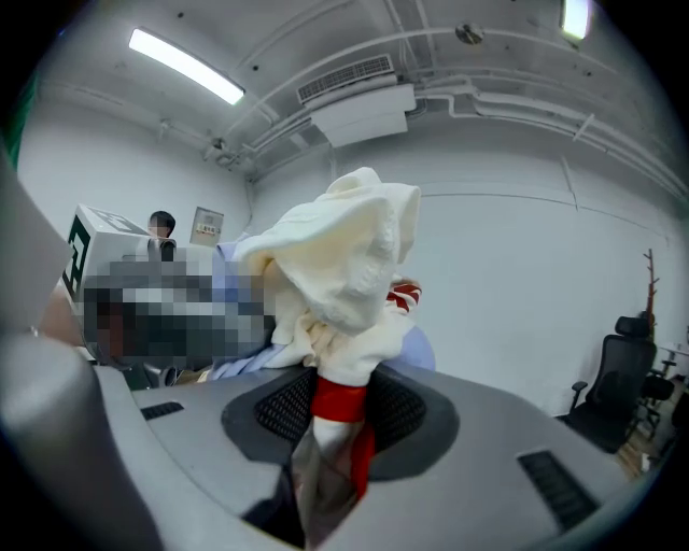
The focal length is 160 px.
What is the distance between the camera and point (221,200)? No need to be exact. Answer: roughly 2.0 metres
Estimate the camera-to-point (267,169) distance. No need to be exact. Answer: roughly 2.2 metres
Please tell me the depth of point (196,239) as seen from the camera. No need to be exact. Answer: roughly 1.8 metres
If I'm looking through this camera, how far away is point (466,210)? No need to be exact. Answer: roughly 1.2 metres
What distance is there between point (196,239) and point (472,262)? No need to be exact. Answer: roughly 3.3 metres
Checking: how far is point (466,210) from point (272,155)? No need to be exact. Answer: roughly 2.8 metres
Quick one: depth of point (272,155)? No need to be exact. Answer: roughly 2.1 metres
